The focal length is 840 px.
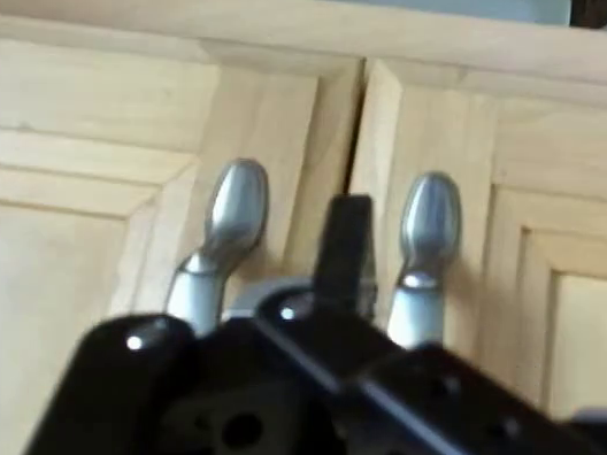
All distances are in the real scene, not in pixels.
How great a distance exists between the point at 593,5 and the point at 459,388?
19.92 inches

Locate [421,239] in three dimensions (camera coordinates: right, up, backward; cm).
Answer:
(3.0, -0.3, -21.6)

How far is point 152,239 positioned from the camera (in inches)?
9.40

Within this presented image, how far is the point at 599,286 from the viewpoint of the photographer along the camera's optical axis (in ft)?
0.725

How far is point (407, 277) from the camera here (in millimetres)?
198

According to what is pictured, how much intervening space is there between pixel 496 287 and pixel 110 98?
0.391 ft

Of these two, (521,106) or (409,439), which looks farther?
(521,106)

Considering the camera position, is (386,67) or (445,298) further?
(386,67)

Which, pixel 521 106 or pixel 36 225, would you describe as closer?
pixel 521 106

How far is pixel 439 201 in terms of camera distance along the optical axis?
22.0 cm

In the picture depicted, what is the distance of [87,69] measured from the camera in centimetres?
24.9

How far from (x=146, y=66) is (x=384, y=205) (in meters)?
0.079

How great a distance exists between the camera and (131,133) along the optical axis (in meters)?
0.243

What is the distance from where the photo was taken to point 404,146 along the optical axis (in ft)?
0.749

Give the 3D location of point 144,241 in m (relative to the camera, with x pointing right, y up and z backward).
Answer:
(-0.042, -0.003, -0.240)

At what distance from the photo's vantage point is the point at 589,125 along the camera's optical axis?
22.1 cm

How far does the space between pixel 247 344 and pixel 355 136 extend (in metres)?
0.133

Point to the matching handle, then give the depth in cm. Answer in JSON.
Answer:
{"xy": [240, 205], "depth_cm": 22.8}
